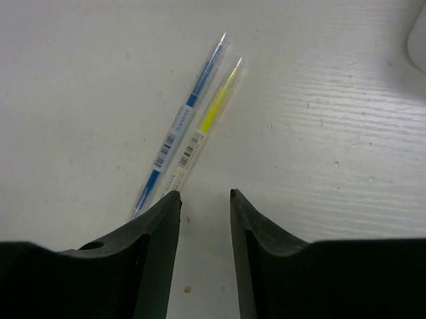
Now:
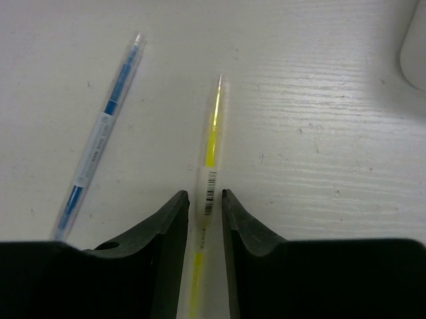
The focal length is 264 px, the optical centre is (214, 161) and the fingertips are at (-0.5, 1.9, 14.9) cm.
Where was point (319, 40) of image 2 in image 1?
[333, 23]
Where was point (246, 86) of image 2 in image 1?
[262, 62]
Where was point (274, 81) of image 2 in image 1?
[288, 59]
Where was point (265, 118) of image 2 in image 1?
[276, 92]
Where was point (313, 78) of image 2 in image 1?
[324, 58]
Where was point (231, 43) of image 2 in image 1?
[253, 24]
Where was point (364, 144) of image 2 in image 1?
[366, 121]
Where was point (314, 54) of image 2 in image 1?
[327, 36]
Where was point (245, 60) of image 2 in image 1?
[264, 39]
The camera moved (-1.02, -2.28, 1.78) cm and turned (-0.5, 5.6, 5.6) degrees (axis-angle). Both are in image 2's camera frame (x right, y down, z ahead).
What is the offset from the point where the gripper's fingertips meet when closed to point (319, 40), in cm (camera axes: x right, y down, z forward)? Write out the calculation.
Match in image 1: (333, 23)
Lens distortion: small
Without the rotation = (333, 23) rotated by (0.5, -5.6, -5.6) degrees = (290, 16)
Parallax in x = 290 - 319 = -29 px
Pixels from centre = 290 - 214 = 76 px
Depth = (focal length * move right - pixels from centre * move ahead) / parallax = (264 * (-1.02) - 76 * 1.78) / (-29) = (-269.28 - 135.28) / (-29) = -404.56 / (-29) = 14.0 cm
Right of the camera = (x - centre x) * depth / focal length = (319 - 214) * 14.0 / 264 = 5.6 cm
Down from the camera = (y - centre y) * depth / focal length = (40 - 161) * 14.0 / 264 = -6.4 cm
Offset = (right, down, depth) - fingertips = (5.6, -6.4, 14.0) - (-0.5, 1.9, 14.9) = (6.1, -8.3, -0.9) cm
Between the fingers? no
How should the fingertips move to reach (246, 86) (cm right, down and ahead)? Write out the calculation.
Match in image 1: (262, 62)
Lens distortion: small
Without the rotation = (262, 62) rotated by (0.5, -5.6, -5.6) degrees = (226, 58)
Parallax in y = 58 - 86 = -28 px
Pixels from centre = 58 - 161 = -103 px
Depth = (focal length * move down - pixels from centre * move ahead) / parallax = (264 * (-2.28) - (-103) * 1.78) / (-28) = (-601.92 - (-183.34)) / (-28) = -418.58 / (-28) = 14.9 cm
Right of the camera = (x - centre x) * depth / focal length = (246 - 214) * 14.9 / 264 = 1.8 cm
Down from the camera = (y - centre y) * depth / focal length = (86 - 161) * 14.9 / 264 = -4.2 cm
Offset = (right, down, depth) - fingertips = (1.8, -4.2, 14.9) - (-0.5, 1.9, 14.9) = (2.3, -6.1, 0.0) cm
Between the fingers? no
